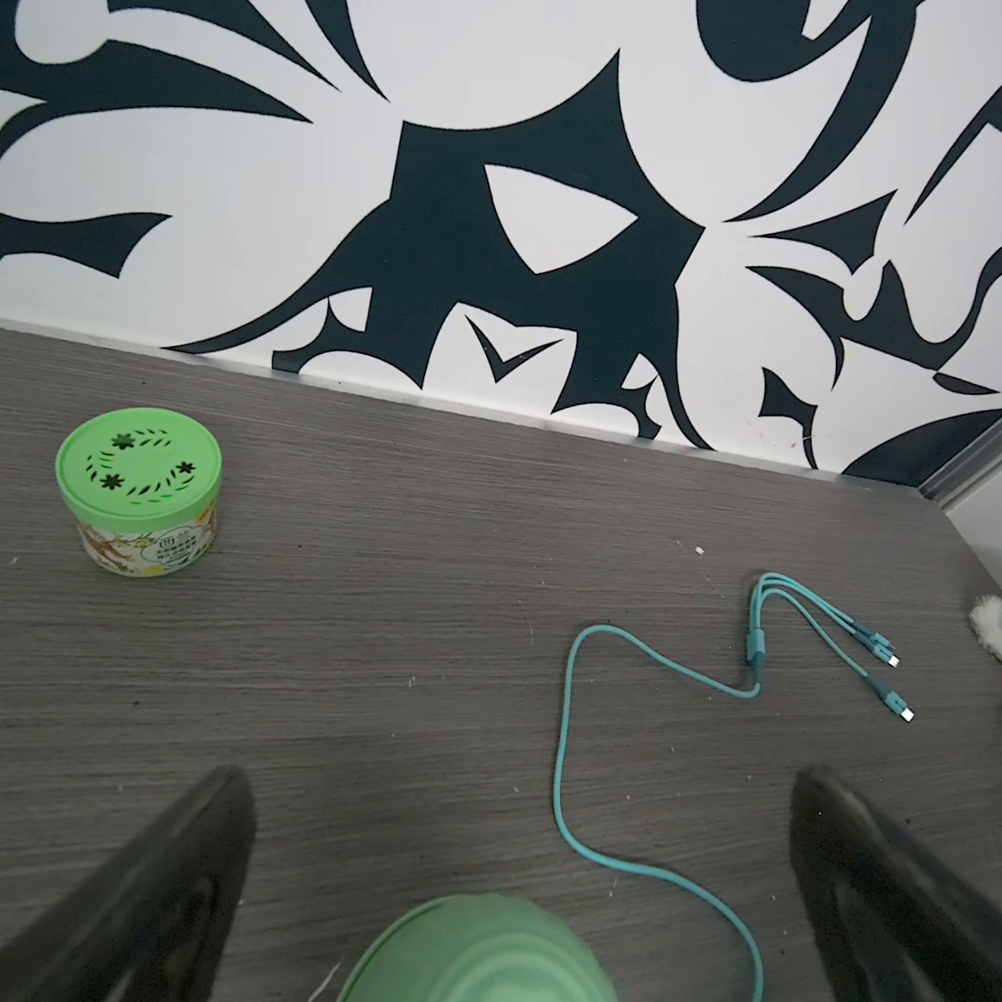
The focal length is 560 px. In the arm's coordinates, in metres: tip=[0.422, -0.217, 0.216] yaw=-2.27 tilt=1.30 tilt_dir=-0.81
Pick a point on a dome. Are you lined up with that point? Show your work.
Dome: pixel (474, 956)
Going straight down, the gripper lands at: (335, 975)
Gap right in the picture ~ 0.021 m
Gap up in the picture ~ -0.008 m, ignoring height (the point only appears above the landing spot because of the viewpoint)
Picture right, in the arm's axes = (cos(yaw), sin(yaw)) = (cos(-2.27), sin(-2.27)) = (-0.644, -0.765)
Picture up, in the arm's axes = (-sin(yaw), cos(yaw)) = (0.765, -0.644)
Move = gap right * picture right + gap up * picture up = 0.021 * (-0.644, -0.765) + (-0.008) * (0.765, -0.644) = (-0.020, -0.011) m
Goal = tip + move = (0.422, -0.217) + (-0.020, -0.011) = (0.402, -0.228) m
Length of the move = sqrt((-0.020)**2 + (-0.011)**2) = 0.023 m
Lined up (within 0.02 m)? 0.023 >= 0.02, so no
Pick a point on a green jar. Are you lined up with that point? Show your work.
Green jar: pixel (138, 484)
Going straight down, the gripper lands at: (335, 975)
Gap right in the picture ~ -0.135 m
Gap up in the picture ~ 0.157 m
Picture right, in the arm's axes = (cos(yaw), sin(yaw)) = (cos(-2.27), sin(-2.27)) = (-0.644, -0.765)
Picture up, in the arm's axes = (-sin(yaw), cos(yaw)) = (0.765, -0.644)
Move = gap right * picture right + gap up * picture up = -0.135 * (-0.644, -0.765) + 0.157 * (0.765, -0.644) = (0.207, 0.002) m
Goal = tip + move = (0.422, -0.217) + (0.207, 0.002) = (0.629, -0.215) m
Length of the move = sqrt(0.207**2 + 0.002**2) = 0.207 m
Lined up (within 0.02 m)? 0.207 >= 0.02, so no
